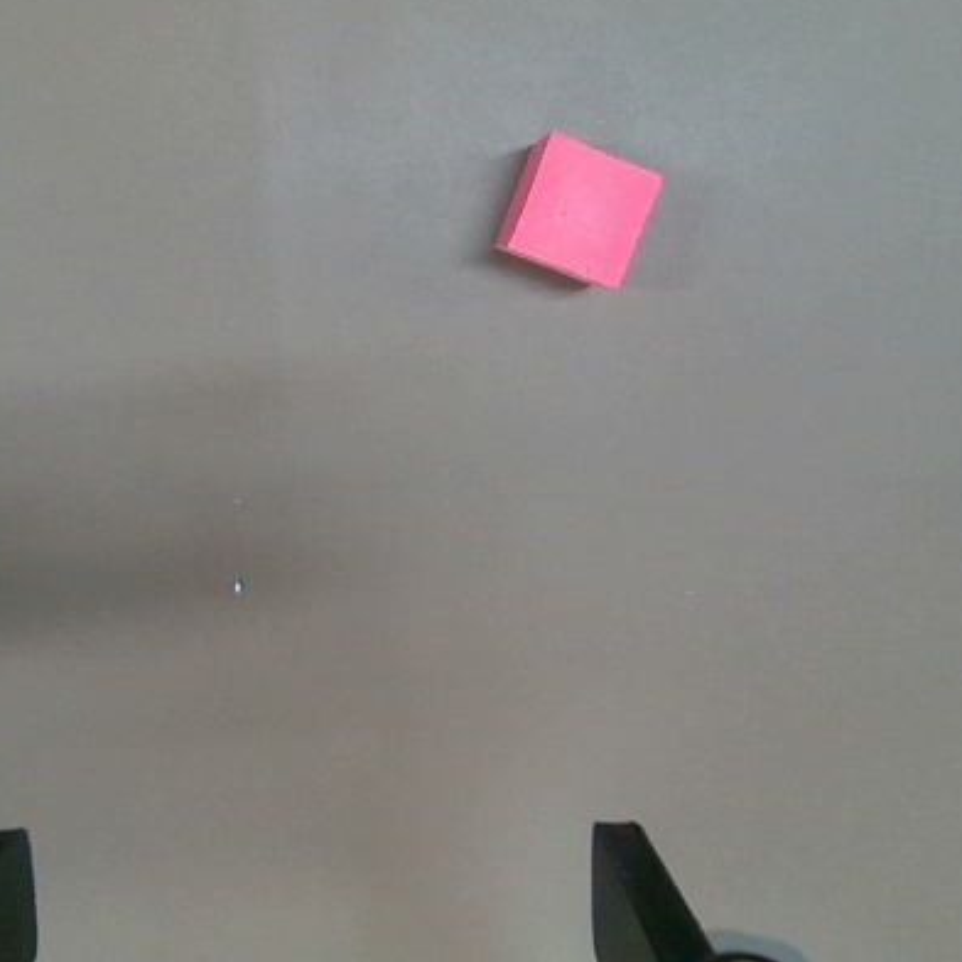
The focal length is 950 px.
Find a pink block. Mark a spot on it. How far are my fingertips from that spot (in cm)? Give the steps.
Where the fingertips would meet: at (313, 842), depth ~ 16.4 cm
Pink block: at (580, 209), depth ~ 47.1 cm
Forward = object depth - fingertip depth = 47.1 - 16.4 = 30.7 cm
Right of the fingertips ~ 11.2 cm
Down from the fingertips ~ -20.2 cm
Distance = sqrt(forward**2 + right**2 + down**2) = sqrt(30.7**2 + 11.2**2 + (-20.2)**2) = 38.4 cm
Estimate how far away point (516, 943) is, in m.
0.649
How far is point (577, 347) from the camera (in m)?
0.545
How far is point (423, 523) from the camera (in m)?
0.573
